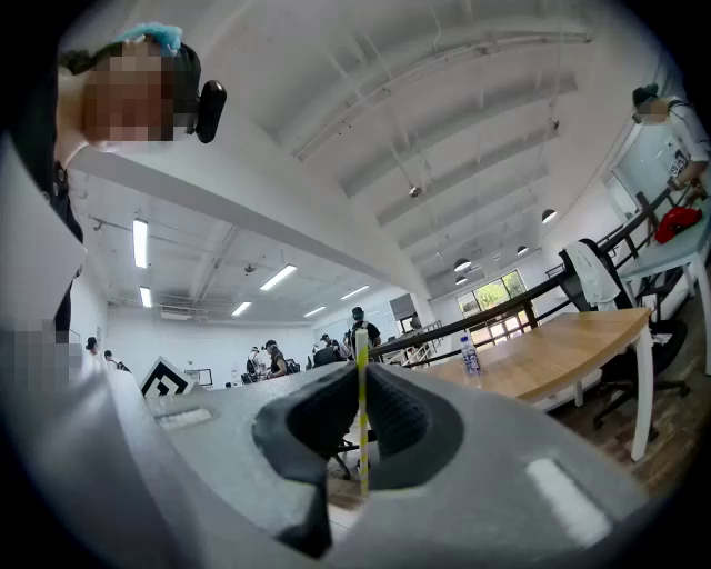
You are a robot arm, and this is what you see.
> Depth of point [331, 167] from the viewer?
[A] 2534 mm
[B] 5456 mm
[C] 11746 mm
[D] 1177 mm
A
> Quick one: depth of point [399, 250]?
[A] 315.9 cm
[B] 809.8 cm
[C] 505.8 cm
C
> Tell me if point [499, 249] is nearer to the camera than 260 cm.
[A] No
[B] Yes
A
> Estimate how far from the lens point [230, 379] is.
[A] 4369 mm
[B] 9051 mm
A
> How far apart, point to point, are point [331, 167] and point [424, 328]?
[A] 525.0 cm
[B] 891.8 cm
A
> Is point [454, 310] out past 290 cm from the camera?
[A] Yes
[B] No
A
